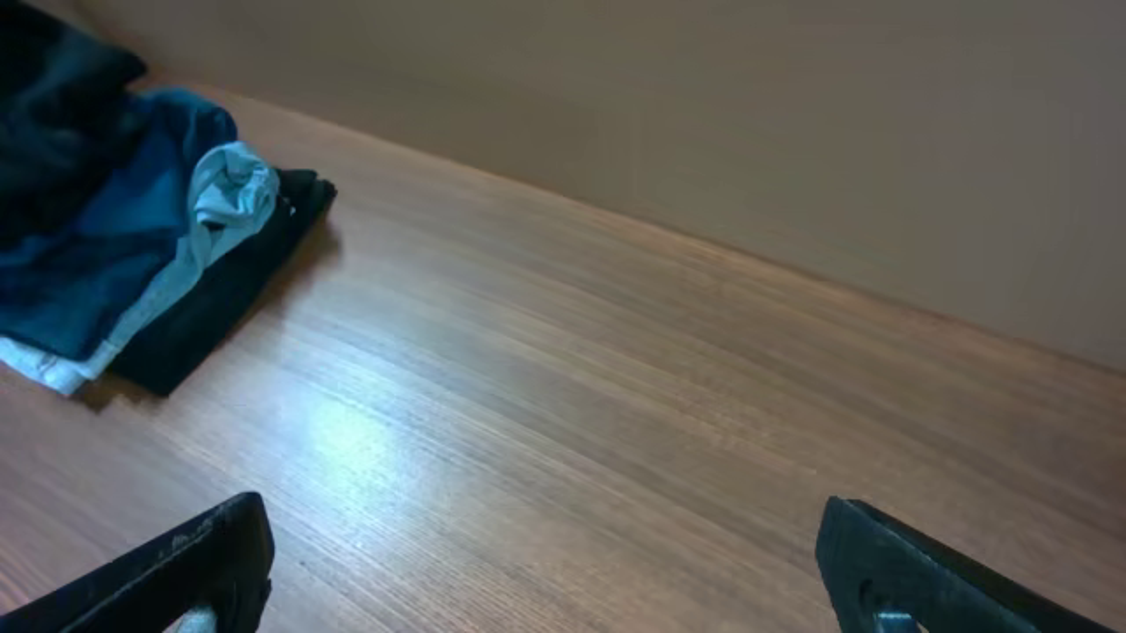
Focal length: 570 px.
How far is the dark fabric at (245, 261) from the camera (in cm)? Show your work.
Real size ≈ 25.8 cm
Edges: (138, 384), (318, 179)
Size in the image = sqrt((318 - 138)^2 + (384 - 179)^2) = 273 px
Depth = focal length * real size / size in the image = 570 * 25.8 / 273 = 53.9 cm
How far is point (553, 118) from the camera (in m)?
0.491
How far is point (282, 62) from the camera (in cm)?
62.6
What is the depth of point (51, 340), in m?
0.449
